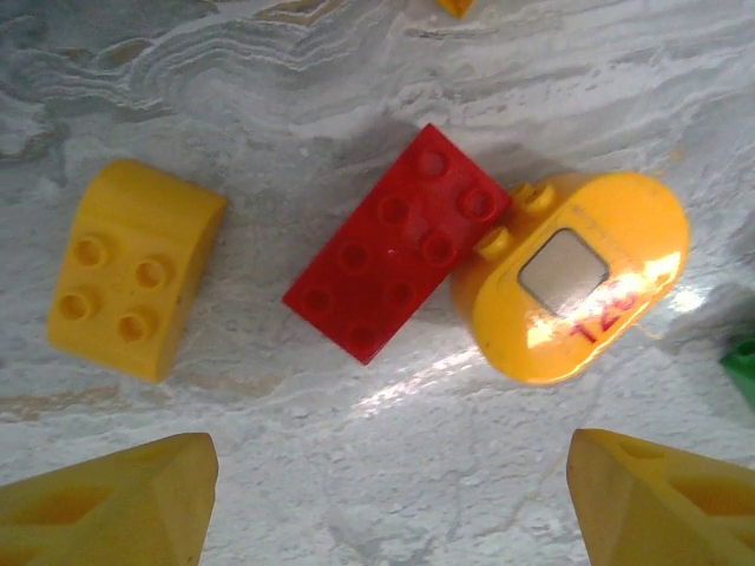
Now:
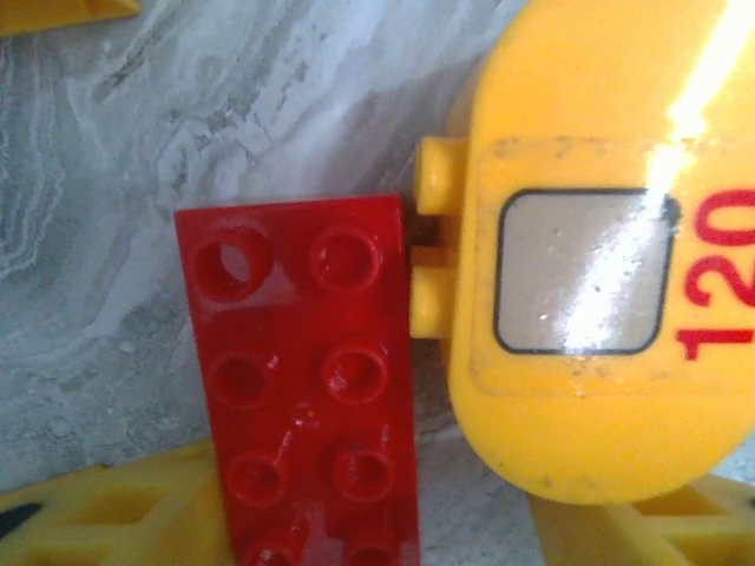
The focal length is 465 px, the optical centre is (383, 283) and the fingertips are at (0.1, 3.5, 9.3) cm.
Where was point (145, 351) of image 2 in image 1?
[310, 162]
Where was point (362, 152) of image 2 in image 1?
[494, 164]
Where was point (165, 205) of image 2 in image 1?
[390, 106]
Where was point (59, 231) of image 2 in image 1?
[326, 70]
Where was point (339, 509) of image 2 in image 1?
[373, 299]
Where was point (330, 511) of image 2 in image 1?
[369, 297]
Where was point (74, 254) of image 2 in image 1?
[323, 86]
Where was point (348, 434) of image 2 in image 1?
[409, 273]
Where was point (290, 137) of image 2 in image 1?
[472, 130]
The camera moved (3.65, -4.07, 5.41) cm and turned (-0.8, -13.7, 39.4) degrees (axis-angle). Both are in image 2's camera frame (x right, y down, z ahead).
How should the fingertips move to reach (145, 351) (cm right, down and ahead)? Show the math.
Same point in image 1: (310, 162)
Lens distortion: small
Without the rotation = (310, 162) rotated by (0.8, 13.7, -39.4) degrees = (353, 195)
Disparity in x = 353 - 145 = 208 px
Pixels from centre = 353 - 383 = -30 px
Depth = (focal length · move right - pixels from centre · move ahead) / disparity = (465 · 3.65 - (-30) · 5.41) / 208 = (1697.25 - (-162.3)) / 208 = 1859.55 / 208 = 8.9 cm
Right of the camera = (x - centre x) · depth / focal length = (145 - 383) · 8.9 / 465 = -4.6 cm
Down from the camera = (y - centre y) · depth / focal length = (351 - 283) · 8.9 / 465 = 1.3 cm
Offset = (right, down, depth) - fingertips = (-4.6, 1.3, 8.9) - (0.1, 3.5, 9.3) = (-4.7, -2.2, -0.4) cm
Would closing now pinch that exact spot? no
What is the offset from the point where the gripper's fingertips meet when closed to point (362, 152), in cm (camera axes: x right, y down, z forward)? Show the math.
Same point in image 1: (494, 164)
Lens distortion: small
Without the rotation = (494, 164) rotated by (0.8, 13.7, -39.4) degrees = (498, 65)
Disparity in x = 498 - 362 = 136 px
Pixels from centre = 498 - 383 = 115 px
Depth = (focal length · move right - pixels from centre · move ahead) / disparity = (465 · 3.65 - 115 · 5.41) / 136 = (1697.25 - 622.15) / 136 = 1075.1 / 136 = 7.9 cm
Right of the camera = (x - centre x) · depth / focal length = (362 - 383) · 7.9 / 465 = -0.4 cm
Down from the camera = (y - centre y) · depth / focal length = (152 - 283) · 7.9 / 465 = -2.2 cm
Offset = (right, down, depth) - fingertips = (-0.4, -2.2, 7.9) - (0.1, 3.5, 9.3) = (-0.5, -5.7, -1.4) cm
Would closing now pinch that exact spot? no
